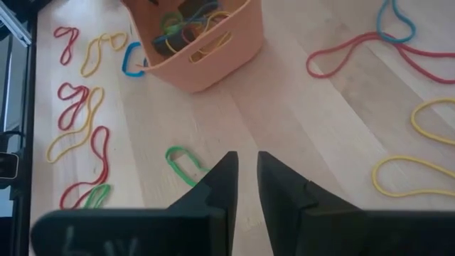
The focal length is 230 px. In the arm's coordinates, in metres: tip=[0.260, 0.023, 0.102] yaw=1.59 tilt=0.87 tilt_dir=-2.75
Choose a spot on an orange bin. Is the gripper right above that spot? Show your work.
Orange bin: at (192, 75)
Going straight down, the gripper lands at: (290, 198)
Gap right in the image ≈ -0.077 m
Gap up in the image ≈ 0.120 m
Image right, in the arm's axes = (cos(yaw), sin(yaw)) = (cos(1.59), sin(1.59)) = (-0.019, 1.000)
Image up, in the arm's axes = (-sin(yaw), cos(yaw)) = (-1.000, -0.019)
Move = gap right × image right + gap up × image up = -0.077 × (-0.019, 1.000) + 0.120 × (-1.000, -0.019) = (-0.119, -0.079) m
Target = tip + move = (0.260, 0.023) + (-0.119, -0.079) = (0.141, -0.056) m
Length of the move = √((-0.119)² + (-0.079)²) = 0.143 m
Lined up (within 0.02 m)? 0.143 ≥ 0.02, so no
